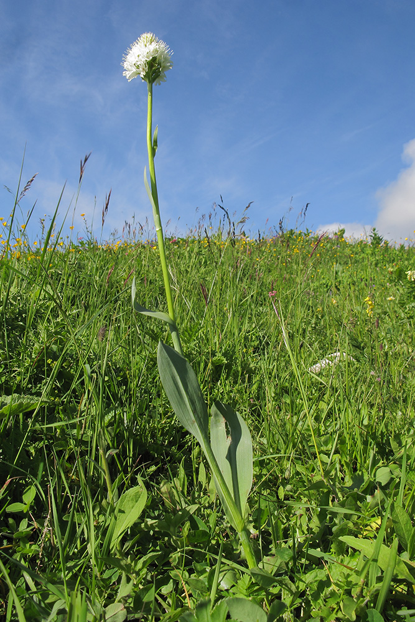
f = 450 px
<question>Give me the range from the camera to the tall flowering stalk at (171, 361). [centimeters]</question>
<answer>It's about 32.2 cm away.</answer>
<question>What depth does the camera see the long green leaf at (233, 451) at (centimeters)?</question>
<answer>Looks like 35.0 cm.</answer>
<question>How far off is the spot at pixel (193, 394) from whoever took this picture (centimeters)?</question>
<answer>Depth: 33.6 cm.</answer>
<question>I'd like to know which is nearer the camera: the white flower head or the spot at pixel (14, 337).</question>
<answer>The nearer one is the white flower head.</answer>
